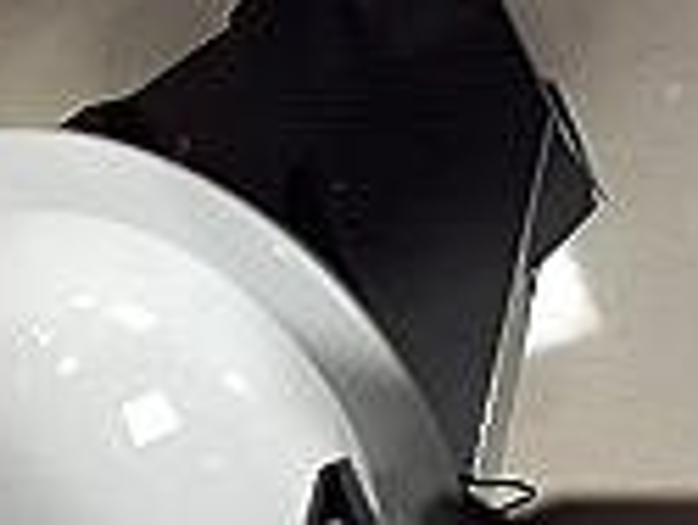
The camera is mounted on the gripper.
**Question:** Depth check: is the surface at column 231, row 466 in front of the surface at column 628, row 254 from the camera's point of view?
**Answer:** yes

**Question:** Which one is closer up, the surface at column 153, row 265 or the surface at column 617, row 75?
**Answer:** the surface at column 153, row 265

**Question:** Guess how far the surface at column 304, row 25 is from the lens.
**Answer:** 46.5 centimetres

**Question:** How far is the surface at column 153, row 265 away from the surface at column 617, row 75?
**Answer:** 66.8 centimetres

